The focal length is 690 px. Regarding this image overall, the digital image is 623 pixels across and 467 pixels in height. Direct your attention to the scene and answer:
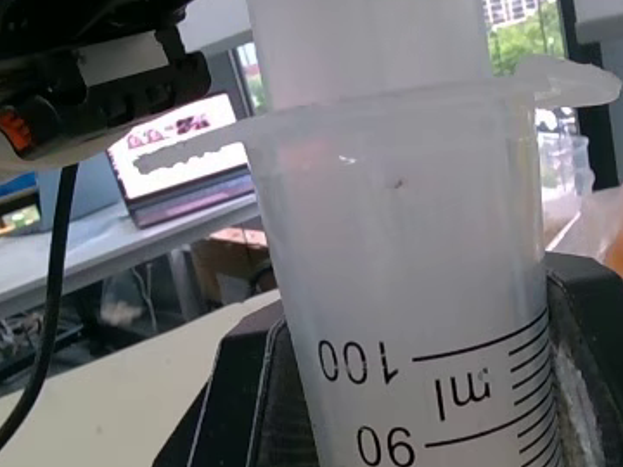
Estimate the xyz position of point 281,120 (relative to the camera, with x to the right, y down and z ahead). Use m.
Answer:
(-0.003, -0.012, 0.074)

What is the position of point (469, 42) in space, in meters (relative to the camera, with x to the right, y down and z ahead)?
(0.017, -0.021, 0.075)

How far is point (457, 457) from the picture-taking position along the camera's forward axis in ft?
0.243

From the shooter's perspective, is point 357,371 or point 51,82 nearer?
point 357,371

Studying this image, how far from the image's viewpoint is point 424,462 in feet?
0.245

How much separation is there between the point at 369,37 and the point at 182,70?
6.2 centimetres

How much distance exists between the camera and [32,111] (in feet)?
0.392

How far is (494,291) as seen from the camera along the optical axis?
0.238 ft

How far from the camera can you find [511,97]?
2.84 inches

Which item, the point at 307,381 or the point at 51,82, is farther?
the point at 51,82

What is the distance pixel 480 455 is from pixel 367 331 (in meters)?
0.019

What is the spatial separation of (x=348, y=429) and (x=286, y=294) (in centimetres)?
1.7

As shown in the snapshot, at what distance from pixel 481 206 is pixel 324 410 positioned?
0.098 ft

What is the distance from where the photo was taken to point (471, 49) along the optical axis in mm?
75

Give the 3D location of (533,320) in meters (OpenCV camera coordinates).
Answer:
(0.025, 0.010, 0.076)

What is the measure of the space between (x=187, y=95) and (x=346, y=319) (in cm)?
7.1

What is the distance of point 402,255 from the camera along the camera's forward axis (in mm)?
71

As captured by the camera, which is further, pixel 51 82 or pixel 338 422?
pixel 51 82

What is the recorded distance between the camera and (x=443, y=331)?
7.2 centimetres

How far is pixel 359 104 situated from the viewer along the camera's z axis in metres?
0.070
